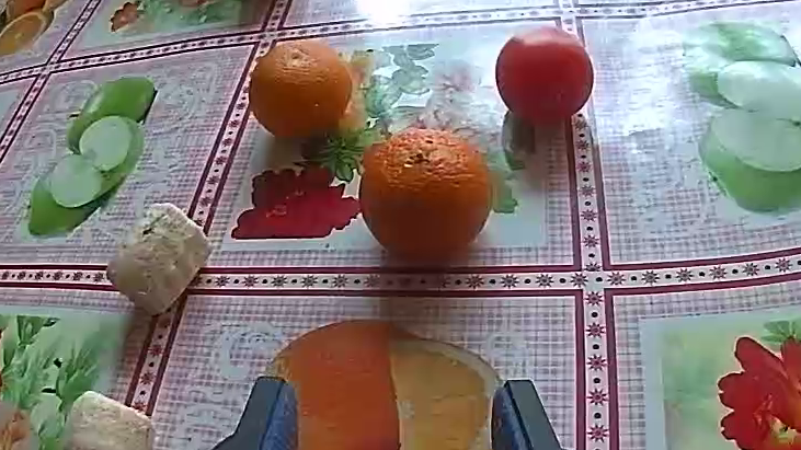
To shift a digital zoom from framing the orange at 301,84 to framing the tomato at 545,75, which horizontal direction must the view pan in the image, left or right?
right
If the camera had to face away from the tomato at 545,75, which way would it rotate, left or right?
left
